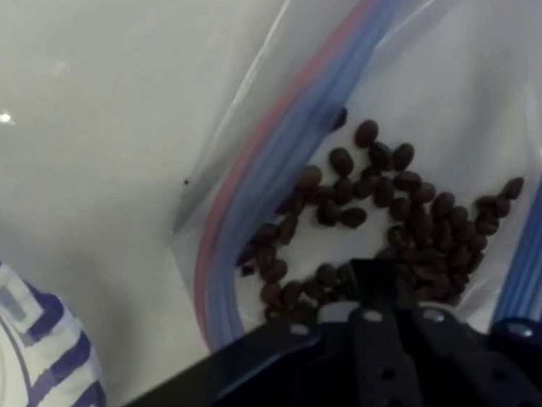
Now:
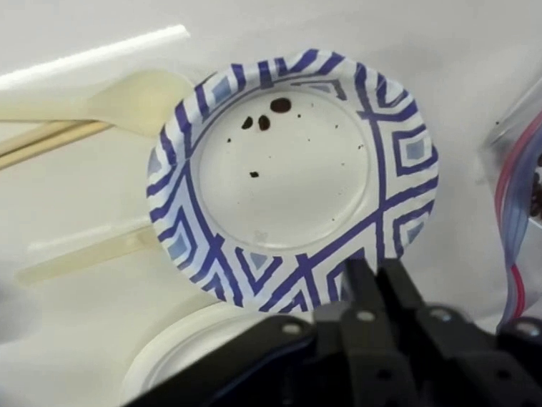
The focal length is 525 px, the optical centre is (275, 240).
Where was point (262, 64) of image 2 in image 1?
out of view
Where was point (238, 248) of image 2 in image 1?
out of view
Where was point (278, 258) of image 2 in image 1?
out of view
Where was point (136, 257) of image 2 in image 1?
out of view
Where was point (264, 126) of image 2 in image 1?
out of view
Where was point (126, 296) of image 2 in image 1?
out of view
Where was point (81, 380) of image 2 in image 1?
out of view
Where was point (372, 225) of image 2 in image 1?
out of view
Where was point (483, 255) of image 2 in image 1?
hidden
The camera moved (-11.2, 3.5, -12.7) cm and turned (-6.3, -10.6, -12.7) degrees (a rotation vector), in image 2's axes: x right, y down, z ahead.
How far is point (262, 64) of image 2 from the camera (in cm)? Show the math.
Match in image 1: out of view, so can't triangulate
Estimated depth ≈ 23.4 cm
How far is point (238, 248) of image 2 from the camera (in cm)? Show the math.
Match in image 1: out of view, so can't triangulate
Estimated depth ≈ 31.2 cm
